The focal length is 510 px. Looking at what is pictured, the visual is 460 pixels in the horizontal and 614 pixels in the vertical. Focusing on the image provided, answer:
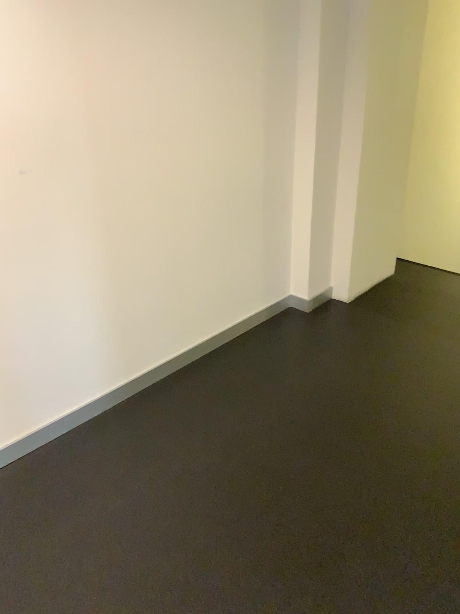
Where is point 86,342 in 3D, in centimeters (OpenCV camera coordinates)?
(-60, 16, 211)

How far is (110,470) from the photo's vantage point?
6.38 ft

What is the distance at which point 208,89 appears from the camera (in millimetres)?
2176

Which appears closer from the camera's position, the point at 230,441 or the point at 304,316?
the point at 230,441

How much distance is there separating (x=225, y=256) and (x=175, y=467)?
1.09 metres

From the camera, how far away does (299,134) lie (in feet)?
8.46

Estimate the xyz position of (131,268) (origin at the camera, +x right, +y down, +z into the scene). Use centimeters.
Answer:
(-42, -16, 217)

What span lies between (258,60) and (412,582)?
84.6 inches

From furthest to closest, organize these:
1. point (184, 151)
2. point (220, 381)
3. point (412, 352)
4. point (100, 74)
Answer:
point (412, 352) → point (220, 381) → point (184, 151) → point (100, 74)

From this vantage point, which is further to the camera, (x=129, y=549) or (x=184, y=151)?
(x=184, y=151)

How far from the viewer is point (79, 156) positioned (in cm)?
184

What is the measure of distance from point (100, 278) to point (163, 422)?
26.2 inches

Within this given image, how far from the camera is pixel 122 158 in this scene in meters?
1.98

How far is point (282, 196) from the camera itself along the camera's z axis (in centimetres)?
273

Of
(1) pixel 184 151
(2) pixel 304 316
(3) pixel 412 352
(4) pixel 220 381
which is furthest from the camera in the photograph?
(2) pixel 304 316

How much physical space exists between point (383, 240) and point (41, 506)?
2.49 m

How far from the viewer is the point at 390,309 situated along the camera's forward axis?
3.07m

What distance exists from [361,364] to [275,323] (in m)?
0.59

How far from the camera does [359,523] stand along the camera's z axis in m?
1.71

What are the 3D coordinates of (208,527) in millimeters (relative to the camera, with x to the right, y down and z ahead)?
(-75, 741, 1702)

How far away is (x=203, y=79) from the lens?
2143 mm

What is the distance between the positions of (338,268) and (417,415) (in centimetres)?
110

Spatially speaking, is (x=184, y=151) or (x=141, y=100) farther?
(x=184, y=151)
